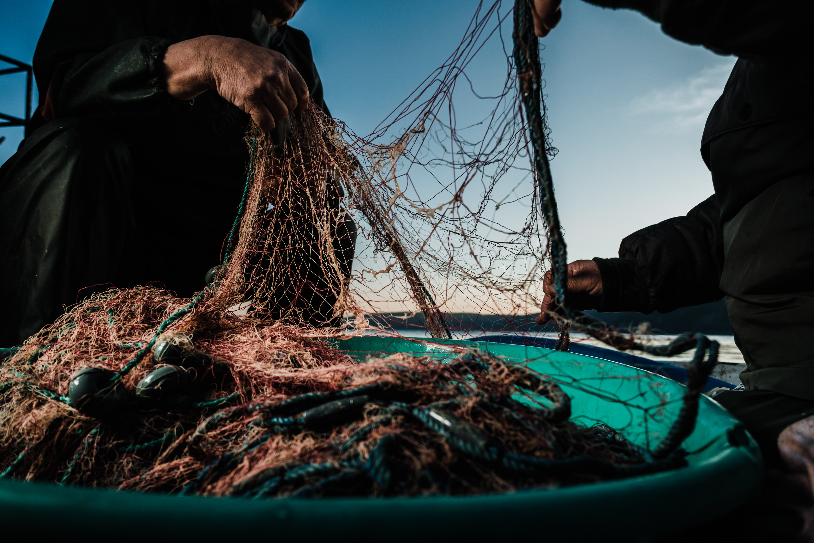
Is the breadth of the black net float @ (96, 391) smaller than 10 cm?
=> yes
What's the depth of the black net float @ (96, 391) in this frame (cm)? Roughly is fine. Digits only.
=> 67
